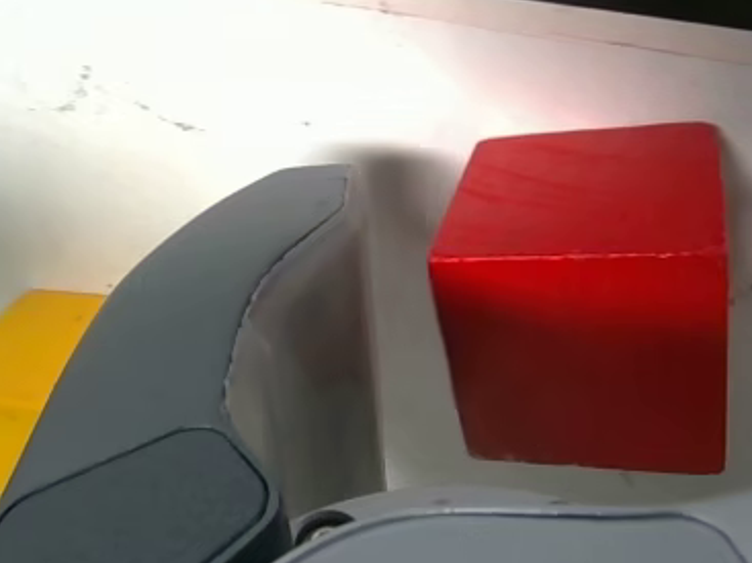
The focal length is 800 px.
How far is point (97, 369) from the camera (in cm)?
8.5
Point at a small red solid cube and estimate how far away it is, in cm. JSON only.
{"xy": [585, 293], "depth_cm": 10.6}
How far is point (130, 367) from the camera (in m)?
0.085
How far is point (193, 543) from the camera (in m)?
0.065
